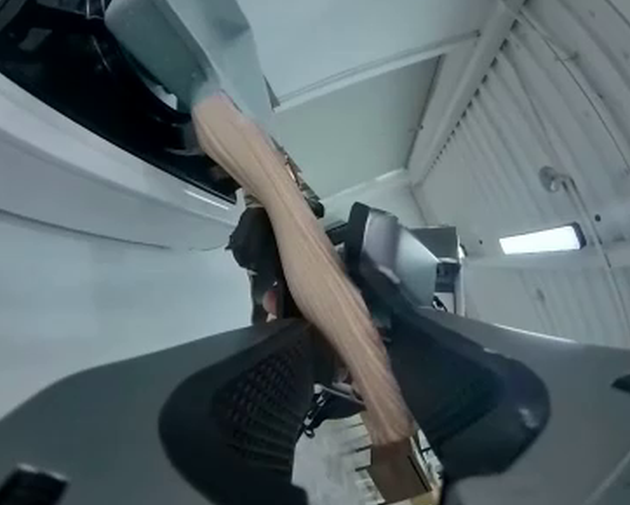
[INFO] closer one (the spot at column 585, row 145, the spot at column 568, row 218): the spot at column 585, row 145
[INFO] the spot at column 509, row 276 distance to camera: 3.2 meters
[INFO] d(the spot at column 568, row 218, the spot at column 509, row 70): 1.4 meters
[INFO] Distance (the spot at column 587, row 136, the spot at column 509, row 276): 2.6 meters
[INFO] viewer distance to the spot at column 590, row 309: 1.7 meters
